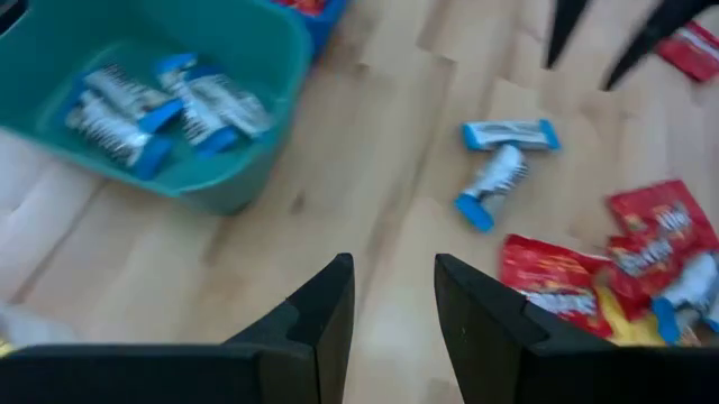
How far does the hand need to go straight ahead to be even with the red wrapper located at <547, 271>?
Roughly 14.1cm.
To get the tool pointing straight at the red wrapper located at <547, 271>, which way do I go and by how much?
You'd go 12.7cm right and 8.3cm down.
